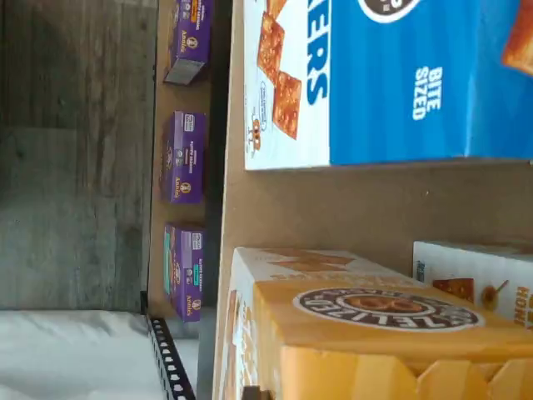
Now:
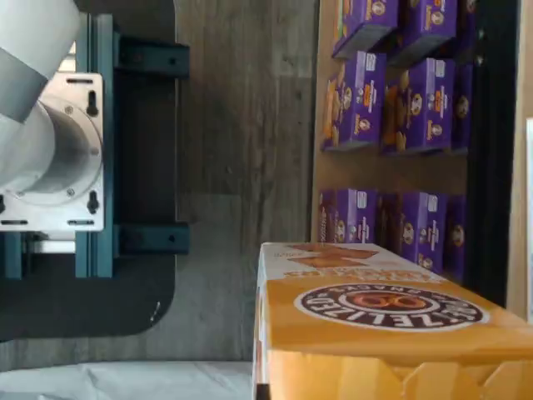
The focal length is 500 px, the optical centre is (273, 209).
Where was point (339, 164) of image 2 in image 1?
[182, 99]
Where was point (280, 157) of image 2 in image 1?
[122, 91]
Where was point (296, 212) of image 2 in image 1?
[140, 152]
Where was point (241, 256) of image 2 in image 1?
[77, 197]
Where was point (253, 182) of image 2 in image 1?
[91, 117]
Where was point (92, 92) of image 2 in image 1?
out of view
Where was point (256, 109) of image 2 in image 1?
[95, 37]
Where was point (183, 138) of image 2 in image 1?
[8, 64]
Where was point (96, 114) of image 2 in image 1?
out of view
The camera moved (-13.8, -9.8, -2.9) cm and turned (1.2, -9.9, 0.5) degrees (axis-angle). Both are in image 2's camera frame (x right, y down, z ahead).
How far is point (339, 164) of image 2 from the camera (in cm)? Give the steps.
In image 1: (182, 99)
Lens distortion: small
Without the rotation = (182, 99) rotated by (-1.2, 9.9, -0.5) degrees = (269, 112)
Parallax in x = 269 − 339 = -70 px
Pixels from centre = 269 − 273 = -4 px
Depth = (focal length × move right − pixels from centre × move ahead) / parallax = (500 × (-13.8) − (-4) × (-2.9)) / (-70) = (-6900 − 11.6) / (-70) = -6911.6 / (-70) = 98.7 cm
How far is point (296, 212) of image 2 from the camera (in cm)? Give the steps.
In image 1: (140, 152)
Lens distortion: small
Without the rotation = (140, 152) rotated by (-1.2, 9.9, -0.5) degrees = (229, 165)
Parallax in x = 229 − 296 = -67 px
Pixels from centre = 229 − 273 = -44 px
Depth = (focal length × move right − pixels from centre × move ahead) / parallax = (500 × (-13.8) − (-44) × (-2.9)) / (-67) = (-6900 − 127.6) / (-67) = -7027.6 / (-67) = 104.9 cm
